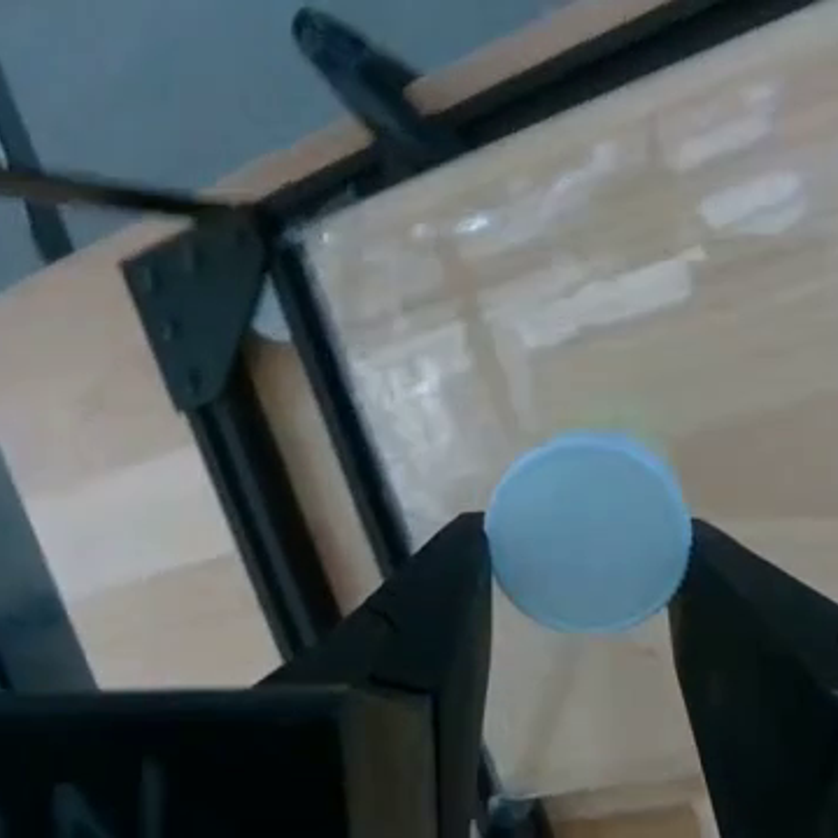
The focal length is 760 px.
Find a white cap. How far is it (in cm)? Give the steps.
Location: (590, 515)
Edges: (487, 533), (690, 533)
Size in pixels = 690 - 487 = 203 px
Real size ≈ 2.5 cm
Depth = focal length × real size / size in pixels = 760 × 2.5 / 203 = 9.4 cm
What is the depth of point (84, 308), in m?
0.310
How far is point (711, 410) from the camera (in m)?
0.207
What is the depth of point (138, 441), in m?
0.316
